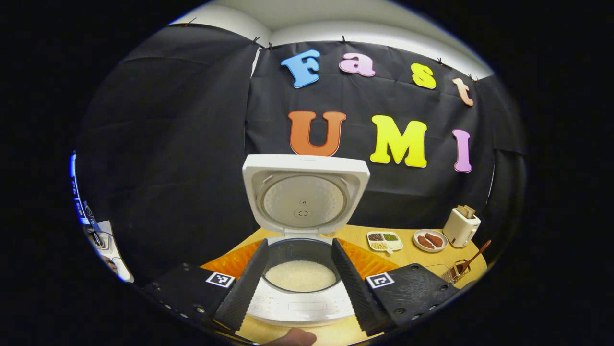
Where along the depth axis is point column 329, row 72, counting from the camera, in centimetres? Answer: About 74.5 centimetres from the camera.
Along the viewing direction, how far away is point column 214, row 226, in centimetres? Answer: Around 73.8 centimetres.
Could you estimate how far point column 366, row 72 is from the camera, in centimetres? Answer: Point column 366, row 72 sits about 69.5 centimetres away.
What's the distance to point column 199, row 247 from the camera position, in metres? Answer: 0.641 metres, roughly.
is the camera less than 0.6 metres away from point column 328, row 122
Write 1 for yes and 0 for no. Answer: 0
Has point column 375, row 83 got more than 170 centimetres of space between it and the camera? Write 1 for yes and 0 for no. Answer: 0
